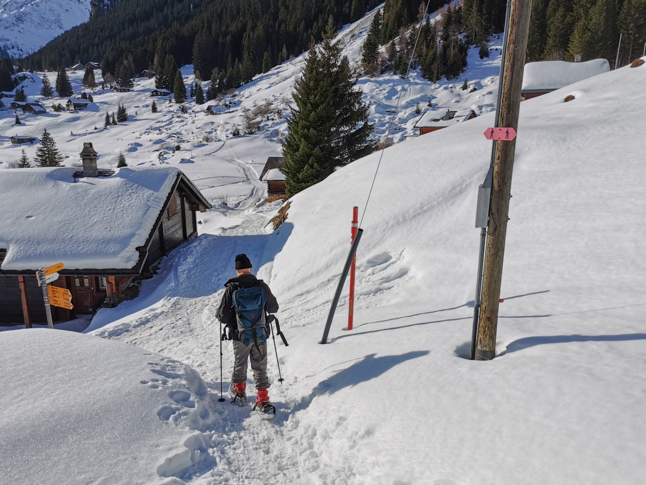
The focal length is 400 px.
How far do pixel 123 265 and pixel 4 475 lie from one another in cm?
1109

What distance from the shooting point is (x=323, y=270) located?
10750 mm

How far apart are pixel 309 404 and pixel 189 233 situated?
17.9 metres

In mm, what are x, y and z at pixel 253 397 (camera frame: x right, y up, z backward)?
(-957, -2120, -5453)

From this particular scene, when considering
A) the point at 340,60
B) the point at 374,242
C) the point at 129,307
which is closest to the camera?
the point at 374,242

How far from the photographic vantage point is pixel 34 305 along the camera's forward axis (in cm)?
1452

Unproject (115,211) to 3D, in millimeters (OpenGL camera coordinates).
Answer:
(-7878, 1192, -15117)

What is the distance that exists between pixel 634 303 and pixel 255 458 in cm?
503

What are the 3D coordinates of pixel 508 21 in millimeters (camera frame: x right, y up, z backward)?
(1800, 2141, -3871)

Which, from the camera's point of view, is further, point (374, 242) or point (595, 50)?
point (595, 50)

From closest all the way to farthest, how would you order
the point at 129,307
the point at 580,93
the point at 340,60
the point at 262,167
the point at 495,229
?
1. the point at 495,229
2. the point at 129,307
3. the point at 580,93
4. the point at 340,60
5. the point at 262,167

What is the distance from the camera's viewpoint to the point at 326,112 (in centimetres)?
2259

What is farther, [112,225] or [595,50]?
[595,50]

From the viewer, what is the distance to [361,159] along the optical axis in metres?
19.8

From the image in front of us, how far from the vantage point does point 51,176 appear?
16.7 meters

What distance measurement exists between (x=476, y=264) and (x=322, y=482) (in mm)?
5619

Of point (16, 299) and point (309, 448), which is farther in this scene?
point (16, 299)

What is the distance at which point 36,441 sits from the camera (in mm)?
3500

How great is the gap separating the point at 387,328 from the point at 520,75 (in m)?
3.93

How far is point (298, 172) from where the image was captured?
76.7ft

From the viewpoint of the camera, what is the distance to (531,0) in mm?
3891

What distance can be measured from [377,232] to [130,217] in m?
9.56

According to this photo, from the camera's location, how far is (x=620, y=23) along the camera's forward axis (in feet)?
195
